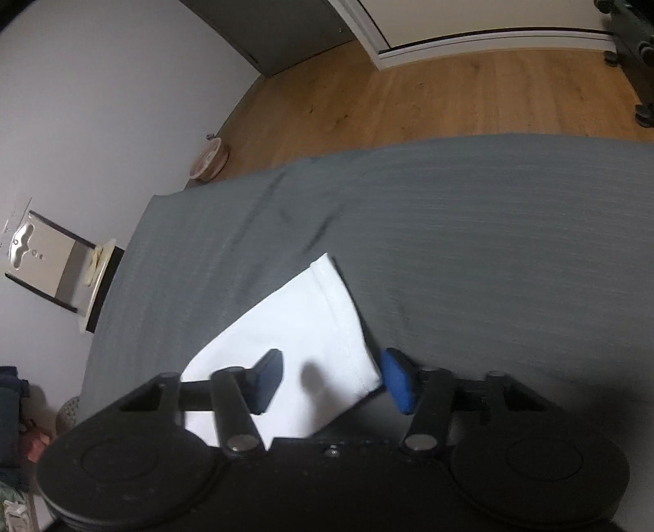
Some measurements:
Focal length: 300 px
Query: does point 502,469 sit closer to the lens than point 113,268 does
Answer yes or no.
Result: Yes.
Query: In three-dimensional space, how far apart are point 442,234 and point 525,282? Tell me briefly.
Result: About 0.063 metres.
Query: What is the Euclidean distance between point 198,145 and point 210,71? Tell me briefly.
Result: Close to 0.573 metres.
